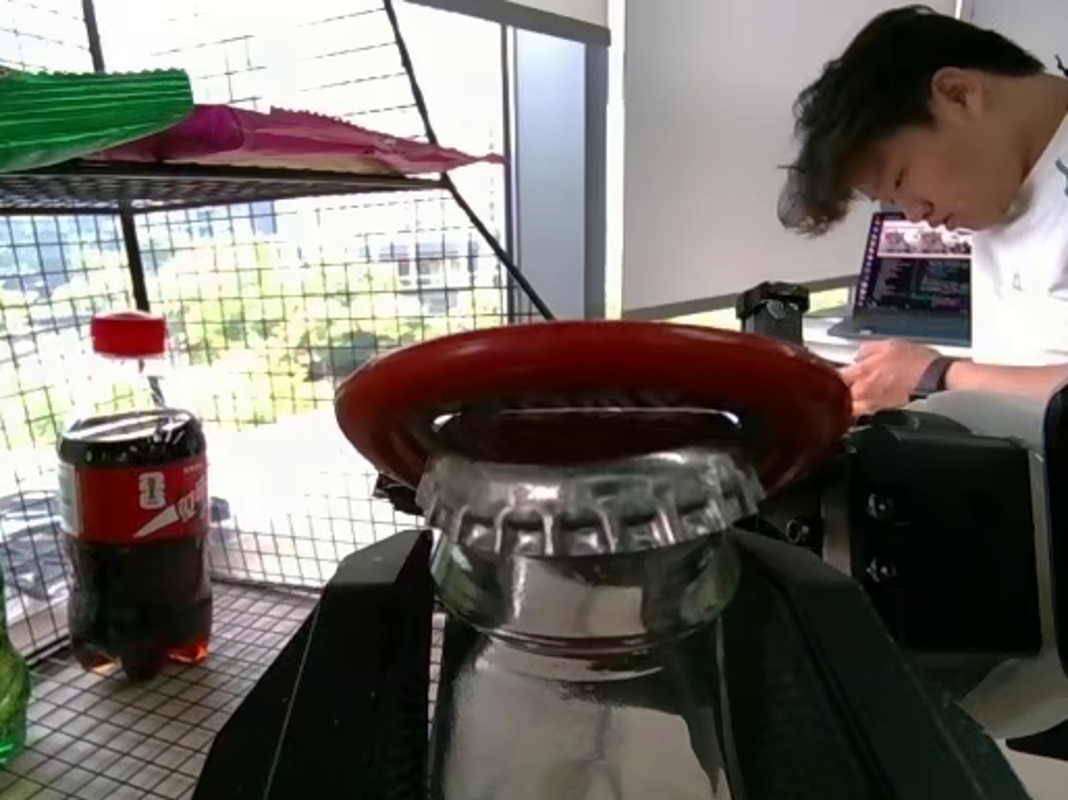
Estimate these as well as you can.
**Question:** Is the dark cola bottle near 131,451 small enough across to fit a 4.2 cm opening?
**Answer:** No

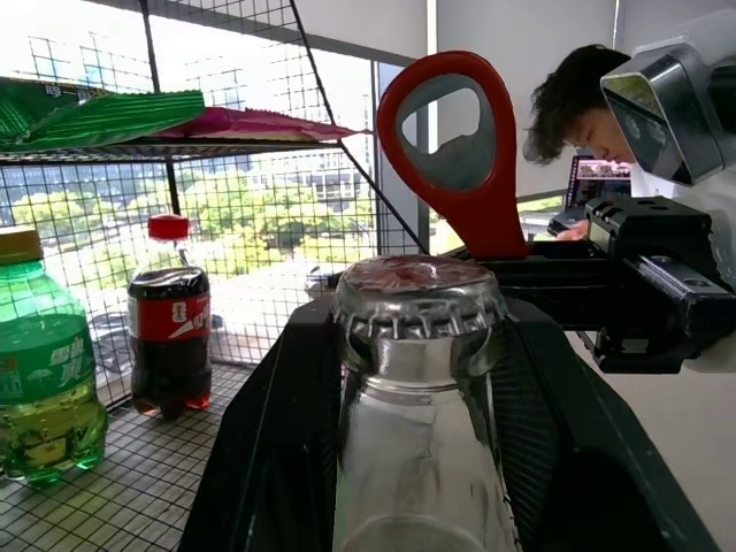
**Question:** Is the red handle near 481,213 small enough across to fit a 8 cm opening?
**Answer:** Yes

